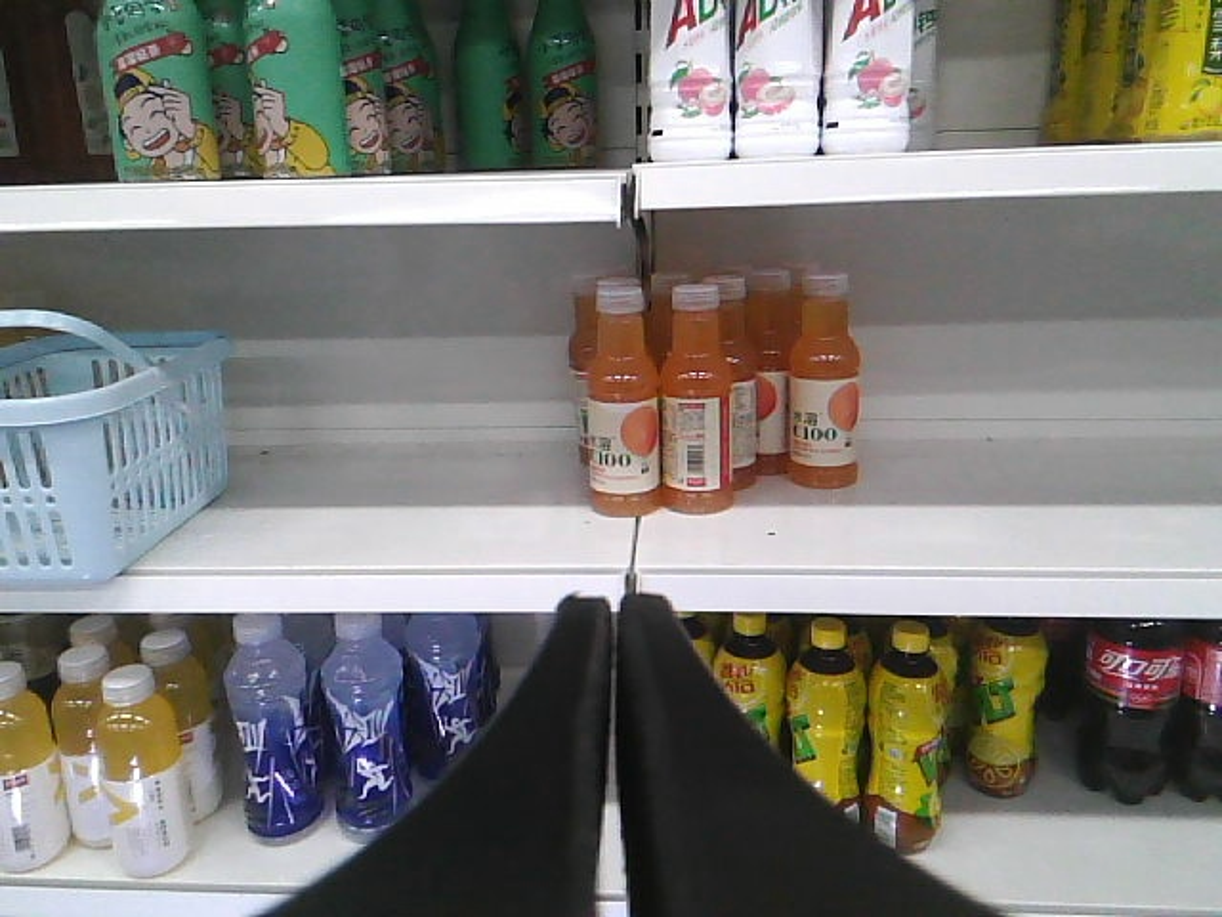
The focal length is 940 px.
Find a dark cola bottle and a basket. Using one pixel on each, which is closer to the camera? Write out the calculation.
Dark cola bottle: pixel (1135, 658), depth ≈ 84.1 cm
Basket: pixel (111, 421), depth ≈ 70.6 cm
Comparison: 70.6 < 84.1
Closer to the camera: basket
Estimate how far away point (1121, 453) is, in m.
0.94
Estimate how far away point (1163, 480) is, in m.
0.87
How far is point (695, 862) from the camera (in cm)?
6.4
